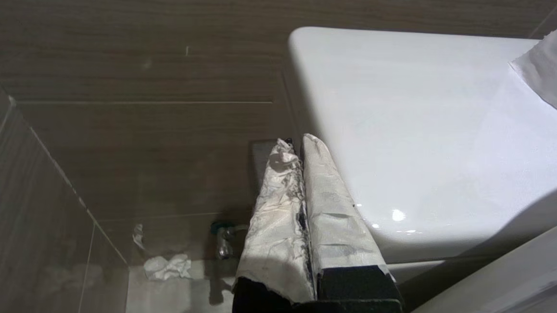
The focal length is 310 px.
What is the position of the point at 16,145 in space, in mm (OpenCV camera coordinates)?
(-309, -13, 352)

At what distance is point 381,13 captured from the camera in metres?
0.367

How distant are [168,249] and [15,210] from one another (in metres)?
0.465

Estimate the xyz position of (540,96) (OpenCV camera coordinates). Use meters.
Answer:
(0.201, -0.046, 0.243)

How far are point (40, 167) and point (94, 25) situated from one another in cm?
22.0

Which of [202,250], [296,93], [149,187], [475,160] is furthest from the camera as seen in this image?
[202,250]

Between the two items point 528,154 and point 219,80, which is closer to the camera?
point 528,154

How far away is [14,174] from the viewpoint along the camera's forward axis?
34.5cm

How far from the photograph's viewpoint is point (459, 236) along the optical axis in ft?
0.486

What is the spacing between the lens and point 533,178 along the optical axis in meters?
0.179

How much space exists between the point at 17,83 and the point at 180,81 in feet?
0.586

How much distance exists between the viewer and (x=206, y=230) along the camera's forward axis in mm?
725

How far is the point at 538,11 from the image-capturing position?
407 millimetres

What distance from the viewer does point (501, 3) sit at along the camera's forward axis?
0.386 meters

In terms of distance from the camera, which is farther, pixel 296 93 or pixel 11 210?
pixel 11 210

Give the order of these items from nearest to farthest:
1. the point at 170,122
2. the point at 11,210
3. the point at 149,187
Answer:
the point at 11,210, the point at 170,122, the point at 149,187

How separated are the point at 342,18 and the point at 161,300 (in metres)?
0.783

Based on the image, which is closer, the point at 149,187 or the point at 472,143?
the point at 472,143

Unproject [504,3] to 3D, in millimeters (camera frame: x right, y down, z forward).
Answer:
(273, -186, 387)

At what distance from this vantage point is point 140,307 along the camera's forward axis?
0.771 m

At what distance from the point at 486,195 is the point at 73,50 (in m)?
0.393

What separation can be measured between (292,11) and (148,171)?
0.342m

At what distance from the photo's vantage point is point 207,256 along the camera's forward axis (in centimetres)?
86.0
